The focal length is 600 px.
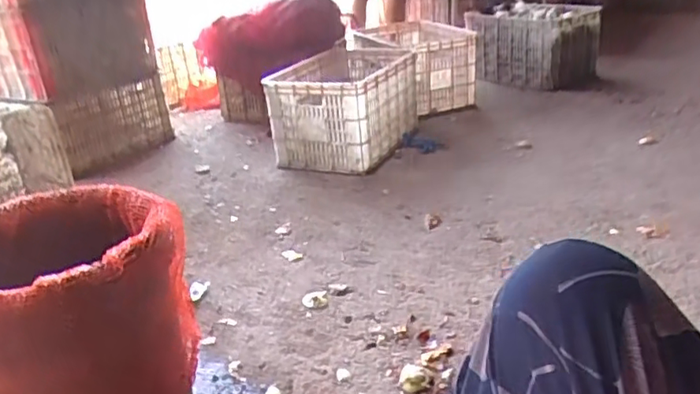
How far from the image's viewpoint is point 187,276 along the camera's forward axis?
1.292m

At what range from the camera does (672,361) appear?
38.8cm

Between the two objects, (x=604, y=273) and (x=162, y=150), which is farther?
(x=162, y=150)

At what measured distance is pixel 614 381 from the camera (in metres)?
0.376

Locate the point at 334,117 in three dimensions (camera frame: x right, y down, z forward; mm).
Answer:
(-42, -218, 1620)

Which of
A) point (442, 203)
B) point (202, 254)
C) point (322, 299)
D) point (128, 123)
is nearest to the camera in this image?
point (322, 299)

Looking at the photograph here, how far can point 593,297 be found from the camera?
41.3 centimetres

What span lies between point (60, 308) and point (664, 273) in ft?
3.634

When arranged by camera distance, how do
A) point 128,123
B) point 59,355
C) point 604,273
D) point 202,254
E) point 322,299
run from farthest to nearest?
point 128,123
point 202,254
point 322,299
point 59,355
point 604,273

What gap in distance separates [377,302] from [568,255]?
2.447ft

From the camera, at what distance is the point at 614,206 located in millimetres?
1495

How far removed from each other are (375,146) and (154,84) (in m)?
0.790

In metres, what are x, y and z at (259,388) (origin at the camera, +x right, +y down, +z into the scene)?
(-0.150, 0.318, 0.990)

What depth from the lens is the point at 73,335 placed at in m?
0.657

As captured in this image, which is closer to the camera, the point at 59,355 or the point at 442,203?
the point at 59,355

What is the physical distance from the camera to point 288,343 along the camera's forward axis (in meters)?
1.080

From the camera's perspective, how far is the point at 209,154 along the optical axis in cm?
195.5

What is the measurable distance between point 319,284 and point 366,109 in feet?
1.955

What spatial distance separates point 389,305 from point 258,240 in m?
0.403

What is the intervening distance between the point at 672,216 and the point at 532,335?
1.179m

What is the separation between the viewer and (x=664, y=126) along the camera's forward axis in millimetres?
2047

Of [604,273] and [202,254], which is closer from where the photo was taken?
[604,273]

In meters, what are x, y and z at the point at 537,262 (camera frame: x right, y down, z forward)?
(0.145, 0.051, 0.461)
